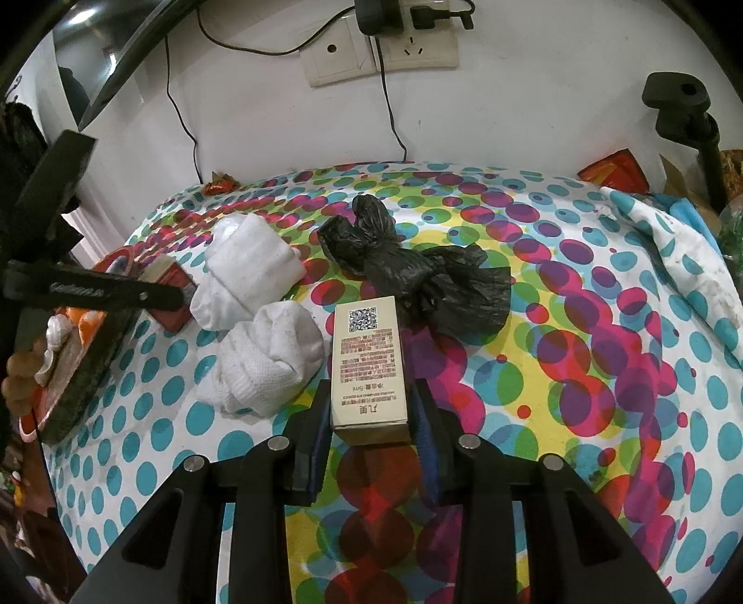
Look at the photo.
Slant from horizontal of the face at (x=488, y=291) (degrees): 16°
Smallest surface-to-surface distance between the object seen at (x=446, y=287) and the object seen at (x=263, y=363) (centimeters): 3 cm
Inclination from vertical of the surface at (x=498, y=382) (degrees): 90°
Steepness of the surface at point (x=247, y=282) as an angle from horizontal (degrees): 63°
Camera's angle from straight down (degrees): 44°
